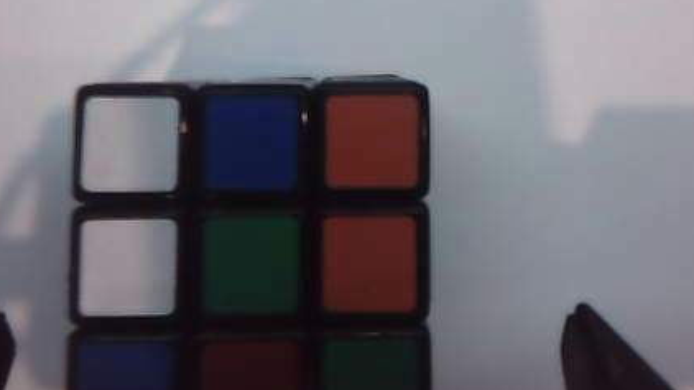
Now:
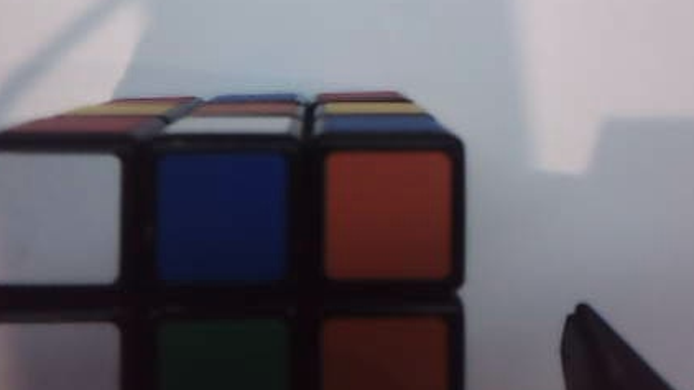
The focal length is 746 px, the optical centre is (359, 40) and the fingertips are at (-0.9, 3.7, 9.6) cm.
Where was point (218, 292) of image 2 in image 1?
[247, 198]
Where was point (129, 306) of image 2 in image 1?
[183, 208]
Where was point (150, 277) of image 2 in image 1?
[199, 186]
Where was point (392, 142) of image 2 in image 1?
[375, 88]
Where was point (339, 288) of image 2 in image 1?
[334, 198]
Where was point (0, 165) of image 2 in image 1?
[93, 105]
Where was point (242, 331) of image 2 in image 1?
[264, 225]
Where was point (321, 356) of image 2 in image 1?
[323, 243]
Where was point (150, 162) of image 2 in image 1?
[199, 104]
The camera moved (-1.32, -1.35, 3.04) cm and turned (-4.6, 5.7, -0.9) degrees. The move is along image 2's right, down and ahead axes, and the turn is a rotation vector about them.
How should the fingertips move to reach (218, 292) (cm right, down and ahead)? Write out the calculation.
Same point in image 1: (247, 198)
Lens distortion: small
Without the rotation = (247, 198) rotated by (4.6, -5.7, 0.9) degrees = (170, 136)
Parallax in y = 136 - 292 = -156 px
Pixels from centre = 136 - 40 = 96 px
Depth = (focal length × move down - pixels from centre × move ahead) / parallax = (746 × (-1.35) - 96 × 3.04) / (-156) = (-1007.1 - 291.84) / (-156) = -1298.94 / (-156) = 8.3 cm
Right of the camera = (x - centre x) × depth / focal length = (218 - 359) × 8.3 / 746 = -1.6 cm
Down from the camera = (y - centre y) × depth / focal length = (292 - 40) × 8.3 / 746 = 2.8 cm
Offset = (right, down, depth) - fingertips = (-1.6, 2.8, 8.3) - (-0.9, 3.7, 9.6) = (-0.7, -0.9, -1.3) cm
Between the fingers? maybe
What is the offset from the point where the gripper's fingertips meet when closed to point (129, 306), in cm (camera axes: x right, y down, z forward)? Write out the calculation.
Same point in image 1: (183, 208)
Lens distortion: small
Without the rotation = (183, 208) rotated by (4.6, -5.7, 0.9) degrees = (104, 147)
Parallax in y = 147 - 306 = -159 px
Pixels from centre = 147 - 40 = 107 px
Depth = (focal length × move down - pixels from centre × move ahead) / parallax = (746 × (-1.35) - 107 × 3.04) / (-159) = (-1007.1 - 325.28) / (-159) = -1332.38 / (-159) = 8.4 cm
Right of the camera = (x - centre x) × depth / focal length = (129 - 359) × 8.4 / 746 = -2.6 cm
Down from the camera = (y - centre y) × depth / focal length = (306 - 40) × 8.4 / 746 = 3.0 cm
Offset = (right, down, depth) - fingertips = (-2.6, 3.0, 8.4) - (-0.9, 3.7, 9.6) = (-1.7, -0.7, -1.2) cm
Between the fingers? maybe
